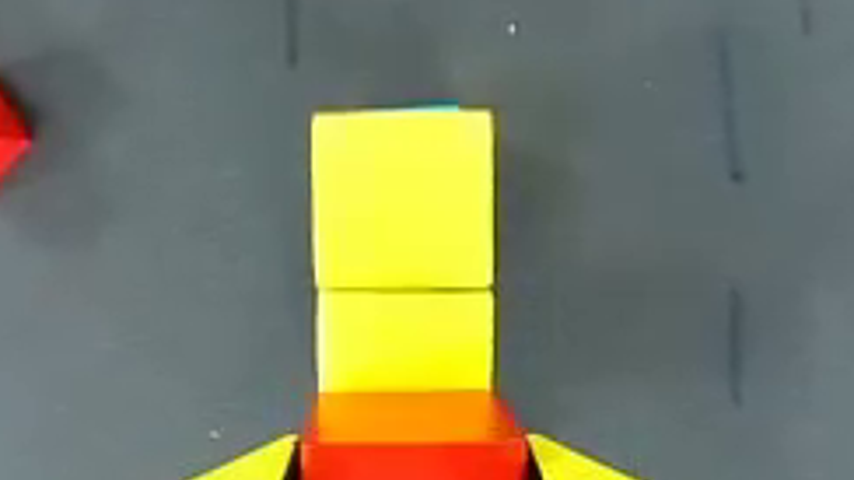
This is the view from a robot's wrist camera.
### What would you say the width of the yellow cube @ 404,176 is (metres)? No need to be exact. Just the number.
0.03

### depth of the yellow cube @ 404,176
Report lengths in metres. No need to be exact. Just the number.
0.12

